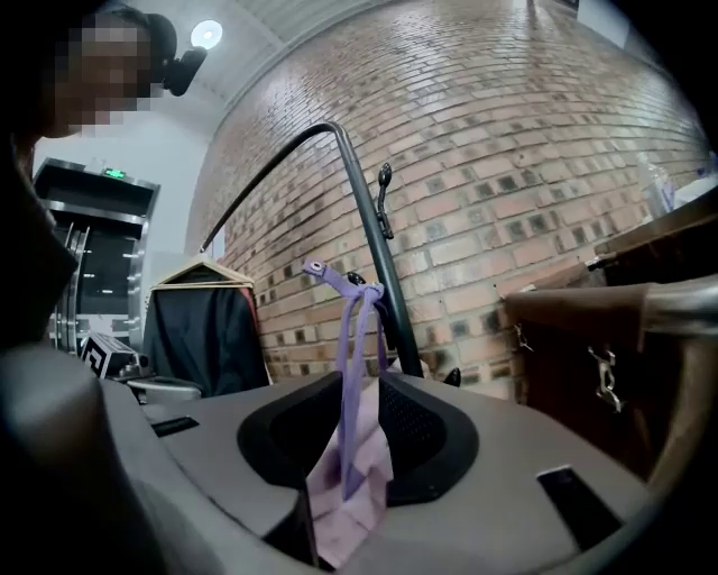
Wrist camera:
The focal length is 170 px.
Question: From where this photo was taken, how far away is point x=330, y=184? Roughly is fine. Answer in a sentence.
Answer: In this image, the depth of point x=330, y=184 is roughly 22 inches.

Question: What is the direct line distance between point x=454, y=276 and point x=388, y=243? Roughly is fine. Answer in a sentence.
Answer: The straight-line distance between point x=454, y=276 and point x=388, y=243 is 8 inches.

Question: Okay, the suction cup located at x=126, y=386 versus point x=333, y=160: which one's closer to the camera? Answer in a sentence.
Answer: The camera can't see the suction cup from here.

